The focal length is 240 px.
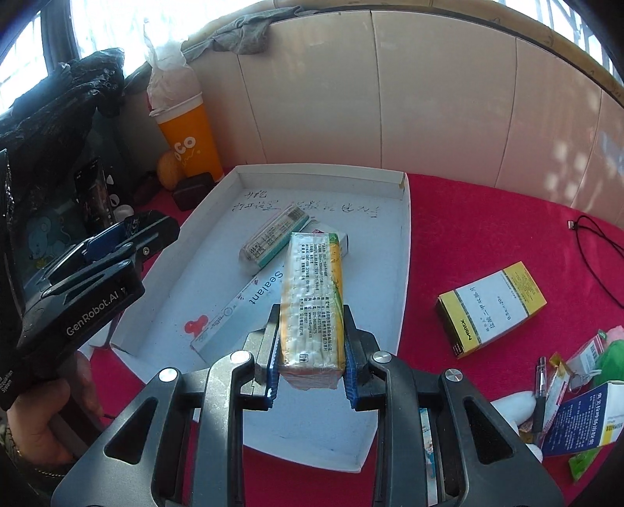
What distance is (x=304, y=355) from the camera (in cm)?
8.6

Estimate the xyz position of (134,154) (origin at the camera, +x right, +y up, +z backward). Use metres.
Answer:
(-0.432, 0.248, -0.440)

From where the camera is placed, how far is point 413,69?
0.22 meters

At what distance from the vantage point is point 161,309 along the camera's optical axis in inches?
9.40

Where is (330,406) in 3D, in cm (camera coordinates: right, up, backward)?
(1.6, -11.6, -15.7)

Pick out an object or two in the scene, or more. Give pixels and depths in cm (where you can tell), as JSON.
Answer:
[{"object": "tray", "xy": [218, 273], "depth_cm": 26.1}, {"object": "long white box", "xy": [242, 307], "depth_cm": 19.3}, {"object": "black cable", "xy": [594, 228]}, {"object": "yellow-and-white box", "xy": [491, 307], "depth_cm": 15.9}]

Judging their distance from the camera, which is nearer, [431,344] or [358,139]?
[431,344]

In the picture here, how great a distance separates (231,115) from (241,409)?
412mm

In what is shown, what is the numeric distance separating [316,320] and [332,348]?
0.55 inches

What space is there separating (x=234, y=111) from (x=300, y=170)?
164 millimetres

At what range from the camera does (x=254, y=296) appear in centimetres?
19.8

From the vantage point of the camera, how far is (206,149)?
0.34m

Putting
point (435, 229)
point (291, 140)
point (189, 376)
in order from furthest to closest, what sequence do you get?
point (291, 140)
point (435, 229)
point (189, 376)

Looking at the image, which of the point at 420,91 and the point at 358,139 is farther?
the point at 358,139

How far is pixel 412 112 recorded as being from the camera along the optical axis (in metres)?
0.26

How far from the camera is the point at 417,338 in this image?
7.15 inches

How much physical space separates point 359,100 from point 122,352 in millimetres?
421

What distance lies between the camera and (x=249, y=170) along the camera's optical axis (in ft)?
1.11
